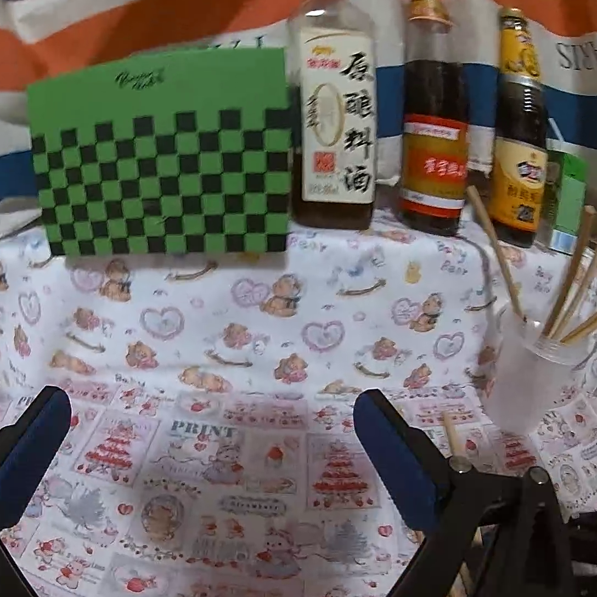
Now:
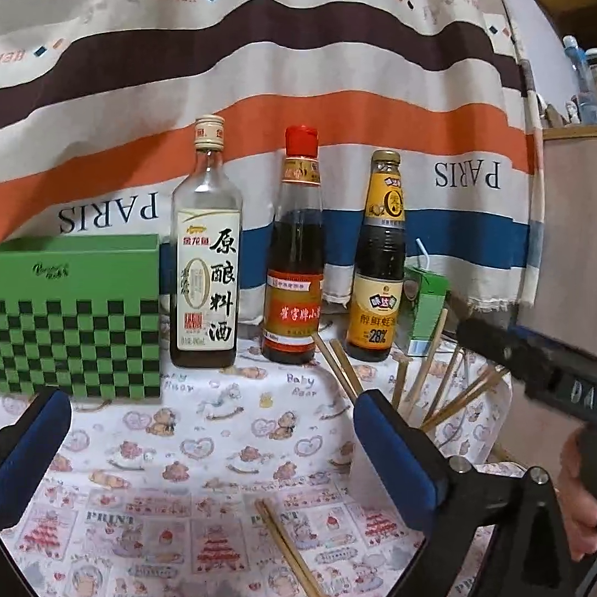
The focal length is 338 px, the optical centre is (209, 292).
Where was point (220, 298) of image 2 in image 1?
[357, 135]
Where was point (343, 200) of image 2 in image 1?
[475, 53]
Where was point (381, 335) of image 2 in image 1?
[530, 213]
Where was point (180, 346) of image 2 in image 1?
[307, 196]
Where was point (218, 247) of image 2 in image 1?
[351, 73]
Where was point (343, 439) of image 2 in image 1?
[484, 343]
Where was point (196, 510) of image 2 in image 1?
[313, 421]
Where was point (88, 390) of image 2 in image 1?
[188, 243]
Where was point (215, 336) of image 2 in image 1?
[352, 184]
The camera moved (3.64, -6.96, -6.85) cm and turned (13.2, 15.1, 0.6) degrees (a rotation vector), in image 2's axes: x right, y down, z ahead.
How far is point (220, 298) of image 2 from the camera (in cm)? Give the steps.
Same point in image 1: (357, 135)
Lens distortion: too large to triangulate
Estimated depth ≈ 32.9 cm
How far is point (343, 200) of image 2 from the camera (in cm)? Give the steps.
Same point in image 1: (475, 53)
Lens distortion: too large to triangulate
Estimated depth ≈ 35.1 cm
